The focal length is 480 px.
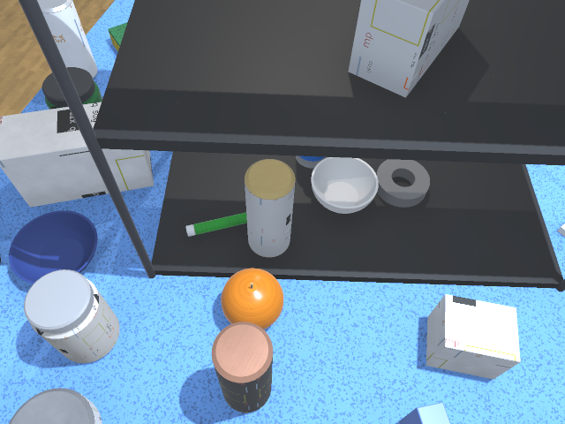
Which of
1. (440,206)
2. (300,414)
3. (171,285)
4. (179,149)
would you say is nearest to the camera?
(179,149)

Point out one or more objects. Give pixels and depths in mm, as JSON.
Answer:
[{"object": "bowl", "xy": [344, 184], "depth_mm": 656}, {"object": "can", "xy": [244, 366], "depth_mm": 401}, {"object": "box", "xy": [63, 158], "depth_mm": 580}]

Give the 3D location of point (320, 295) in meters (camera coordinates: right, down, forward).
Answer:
(0.046, 0.102, 0.582)

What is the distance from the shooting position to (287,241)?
1.906 ft

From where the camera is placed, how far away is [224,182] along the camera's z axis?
2.153ft

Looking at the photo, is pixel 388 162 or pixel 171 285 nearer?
pixel 171 285

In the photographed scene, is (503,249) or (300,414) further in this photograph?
(503,249)

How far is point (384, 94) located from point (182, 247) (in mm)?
317

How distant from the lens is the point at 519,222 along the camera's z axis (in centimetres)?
63.5

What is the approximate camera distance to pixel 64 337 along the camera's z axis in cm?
45.6

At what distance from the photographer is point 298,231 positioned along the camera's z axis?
616 millimetres

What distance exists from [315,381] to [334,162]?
28.3cm

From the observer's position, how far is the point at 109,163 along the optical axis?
1.992 ft

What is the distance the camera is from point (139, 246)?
1.712 feet

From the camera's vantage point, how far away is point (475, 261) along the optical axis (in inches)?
23.64

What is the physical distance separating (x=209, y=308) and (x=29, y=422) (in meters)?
0.211

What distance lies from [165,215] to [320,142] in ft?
1.005

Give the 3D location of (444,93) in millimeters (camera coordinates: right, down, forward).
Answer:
(144, -105, 423)
